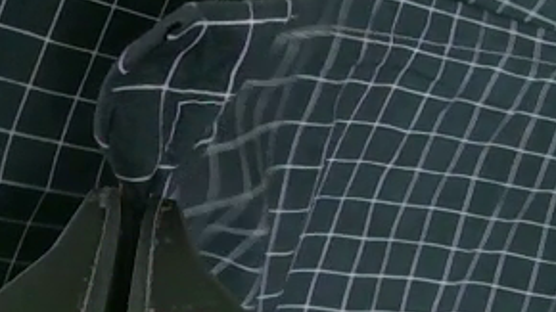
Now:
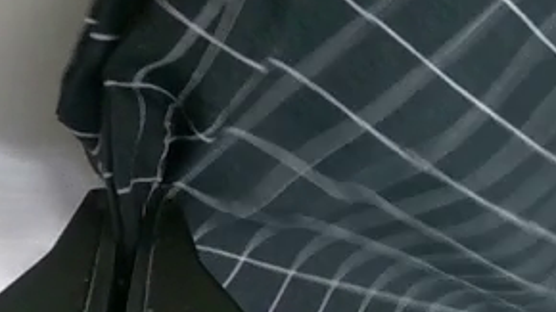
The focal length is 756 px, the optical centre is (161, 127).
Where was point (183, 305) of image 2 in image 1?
on the gripper
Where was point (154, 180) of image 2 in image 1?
moved
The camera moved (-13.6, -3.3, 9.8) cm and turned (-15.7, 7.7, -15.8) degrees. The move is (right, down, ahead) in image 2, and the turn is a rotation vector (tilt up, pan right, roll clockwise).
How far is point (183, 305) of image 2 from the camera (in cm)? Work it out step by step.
Match in image 1: it moves with the camera, so can't triangulate
Depth ~ 9.0 cm
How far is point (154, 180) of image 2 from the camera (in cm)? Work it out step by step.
Match in image 1: it moved, so can't triangulate
Depth ~ 13.7 cm
